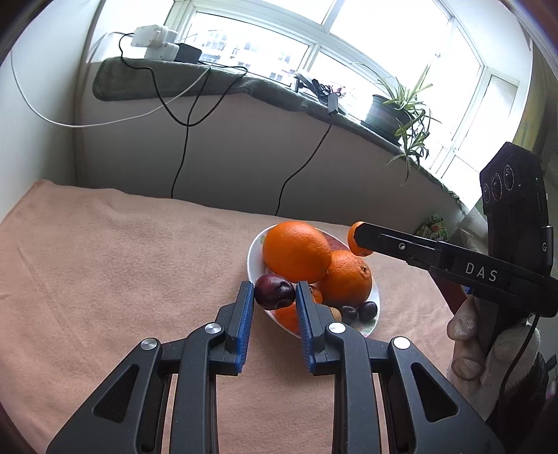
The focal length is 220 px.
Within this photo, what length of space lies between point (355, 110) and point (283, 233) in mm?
1262

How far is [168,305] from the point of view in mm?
180

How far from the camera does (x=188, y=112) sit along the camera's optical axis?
0.322 meters

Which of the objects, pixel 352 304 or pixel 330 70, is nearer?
pixel 352 304

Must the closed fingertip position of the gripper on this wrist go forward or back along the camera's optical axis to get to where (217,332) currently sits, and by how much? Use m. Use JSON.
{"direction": "back", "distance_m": 0.055}

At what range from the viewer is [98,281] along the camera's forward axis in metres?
0.158

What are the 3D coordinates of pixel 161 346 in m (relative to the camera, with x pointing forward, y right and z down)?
(0.067, -0.044, 0.045)

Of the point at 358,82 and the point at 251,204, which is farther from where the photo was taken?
the point at 358,82

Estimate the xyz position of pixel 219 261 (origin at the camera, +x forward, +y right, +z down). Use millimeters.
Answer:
(243, -64, 35)

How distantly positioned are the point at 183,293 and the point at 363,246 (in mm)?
172

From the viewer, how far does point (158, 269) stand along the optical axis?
20.2cm

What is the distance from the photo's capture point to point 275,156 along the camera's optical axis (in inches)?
16.71

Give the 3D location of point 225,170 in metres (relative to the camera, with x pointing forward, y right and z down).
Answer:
(0.417, -0.100, -0.125)

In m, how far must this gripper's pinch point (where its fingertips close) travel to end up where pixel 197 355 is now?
0.074

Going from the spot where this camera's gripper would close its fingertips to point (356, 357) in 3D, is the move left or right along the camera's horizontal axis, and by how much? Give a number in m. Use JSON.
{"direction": "right", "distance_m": 0.029}

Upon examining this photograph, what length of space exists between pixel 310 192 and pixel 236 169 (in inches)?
7.53

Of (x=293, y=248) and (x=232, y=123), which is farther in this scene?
(x=232, y=123)

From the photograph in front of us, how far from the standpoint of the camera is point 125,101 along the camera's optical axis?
26.9 cm

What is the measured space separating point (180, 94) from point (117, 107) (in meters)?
0.143

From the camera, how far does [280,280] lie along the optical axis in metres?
0.124

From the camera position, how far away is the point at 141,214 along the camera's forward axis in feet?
0.794

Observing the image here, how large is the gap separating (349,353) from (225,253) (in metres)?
0.213

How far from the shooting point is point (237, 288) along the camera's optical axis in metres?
0.224

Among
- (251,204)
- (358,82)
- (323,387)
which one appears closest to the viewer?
(323,387)

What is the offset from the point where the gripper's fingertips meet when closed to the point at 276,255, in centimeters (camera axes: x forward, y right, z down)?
(8.3, 0.2, -1.1)

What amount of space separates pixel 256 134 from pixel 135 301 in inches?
13.76

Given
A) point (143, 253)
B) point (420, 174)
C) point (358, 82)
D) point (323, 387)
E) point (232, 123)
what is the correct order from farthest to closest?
point (358, 82) > point (420, 174) > point (232, 123) > point (143, 253) > point (323, 387)
